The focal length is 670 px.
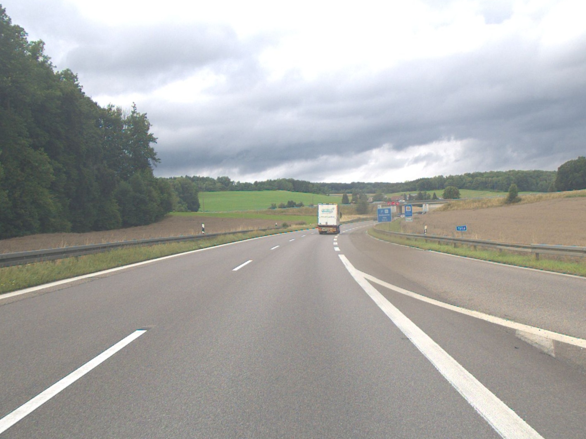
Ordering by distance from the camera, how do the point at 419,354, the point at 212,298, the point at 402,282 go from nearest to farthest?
the point at 419,354 → the point at 212,298 → the point at 402,282

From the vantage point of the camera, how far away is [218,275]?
1933 cm

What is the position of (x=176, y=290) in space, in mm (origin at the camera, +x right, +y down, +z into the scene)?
(-2654, 1535, 15213)

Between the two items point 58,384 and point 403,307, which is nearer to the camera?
point 58,384

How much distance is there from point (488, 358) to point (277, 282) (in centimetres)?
1006

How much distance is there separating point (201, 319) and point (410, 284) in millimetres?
7798

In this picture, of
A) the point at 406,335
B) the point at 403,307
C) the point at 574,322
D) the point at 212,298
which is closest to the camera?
the point at 406,335

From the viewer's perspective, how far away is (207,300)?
43.3ft

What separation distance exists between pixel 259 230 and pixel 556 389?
65.2 meters

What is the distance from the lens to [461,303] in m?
13.0

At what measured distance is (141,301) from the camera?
1296cm

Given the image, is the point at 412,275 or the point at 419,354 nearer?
the point at 419,354

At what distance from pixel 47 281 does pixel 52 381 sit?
1116 centimetres

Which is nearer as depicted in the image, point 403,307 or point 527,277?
point 403,307

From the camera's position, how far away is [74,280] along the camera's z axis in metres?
17.5

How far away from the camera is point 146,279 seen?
58.8 feet

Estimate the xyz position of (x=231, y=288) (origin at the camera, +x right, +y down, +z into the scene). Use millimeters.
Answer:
(-1461, 1546, 15744)

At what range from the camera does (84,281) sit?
57.4 ft

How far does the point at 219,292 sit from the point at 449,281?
672cm

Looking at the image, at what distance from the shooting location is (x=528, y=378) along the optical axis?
665 cm

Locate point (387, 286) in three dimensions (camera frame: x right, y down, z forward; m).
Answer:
(2.32, 1.58, 16.34)

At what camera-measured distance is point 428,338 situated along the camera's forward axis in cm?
901

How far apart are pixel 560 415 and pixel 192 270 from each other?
1665 cm
